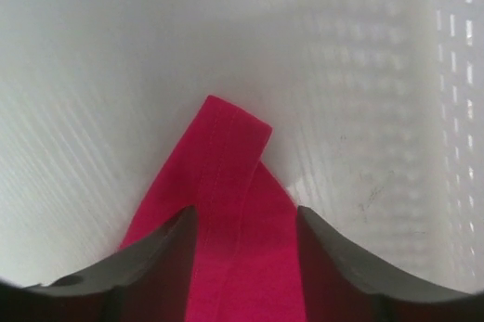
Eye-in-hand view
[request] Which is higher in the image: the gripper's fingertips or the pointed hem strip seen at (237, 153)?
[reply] the pointed hem strip seen at (237, 153)
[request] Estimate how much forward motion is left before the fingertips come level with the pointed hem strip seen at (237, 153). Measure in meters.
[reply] 0.023
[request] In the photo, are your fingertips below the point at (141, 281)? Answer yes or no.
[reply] no
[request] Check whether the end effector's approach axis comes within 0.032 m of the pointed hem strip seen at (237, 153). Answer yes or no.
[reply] yes
